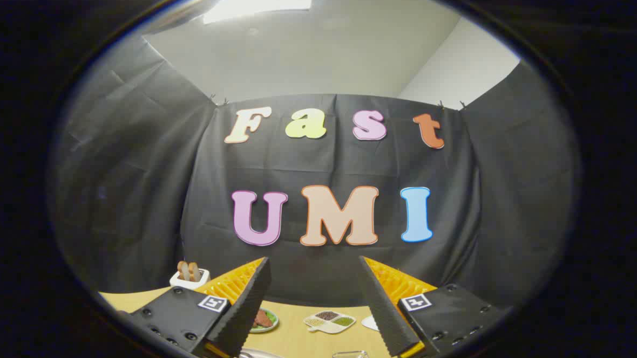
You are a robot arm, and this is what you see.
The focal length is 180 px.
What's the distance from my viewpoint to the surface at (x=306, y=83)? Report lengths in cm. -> 204 cm
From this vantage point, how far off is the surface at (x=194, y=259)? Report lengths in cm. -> 73 cm
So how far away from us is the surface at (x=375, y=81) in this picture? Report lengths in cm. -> 194 cm
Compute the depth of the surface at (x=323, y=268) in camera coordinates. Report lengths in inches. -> 28 in
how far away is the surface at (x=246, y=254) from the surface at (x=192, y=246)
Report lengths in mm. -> 376 mm
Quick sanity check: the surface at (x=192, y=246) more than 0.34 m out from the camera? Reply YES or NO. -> YES
